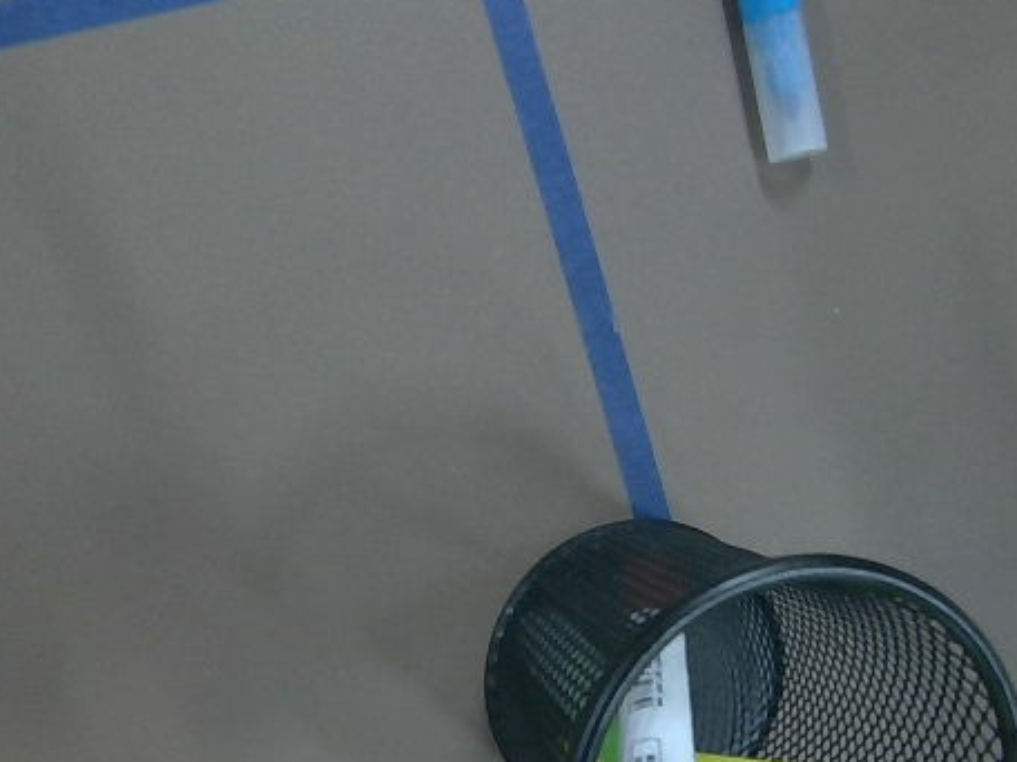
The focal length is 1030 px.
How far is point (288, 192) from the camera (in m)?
0.245
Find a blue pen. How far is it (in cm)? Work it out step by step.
Location: (770, 3)
Edge pixels: (750, 56), (809, 45)
Size in the image = sqrt((809 - 750)^2 + (56 - 45)^2) = 60 px
True size: about 1.5 cm
Distance = focal length * true size / size in the image = 1030 * 1.5 / 60 = 25.8 cm
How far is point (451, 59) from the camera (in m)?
0.252
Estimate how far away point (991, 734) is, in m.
0.202
